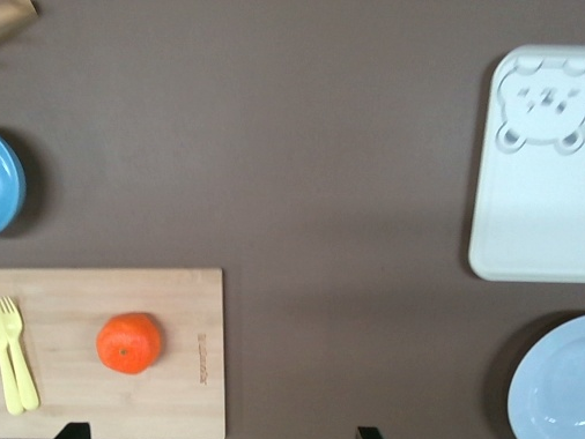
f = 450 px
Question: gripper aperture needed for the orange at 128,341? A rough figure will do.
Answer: Roughly 75 millimeters

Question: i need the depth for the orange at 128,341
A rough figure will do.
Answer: Roughly 518 millimeters

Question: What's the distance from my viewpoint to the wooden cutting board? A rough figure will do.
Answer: Roughly 598 millimeters

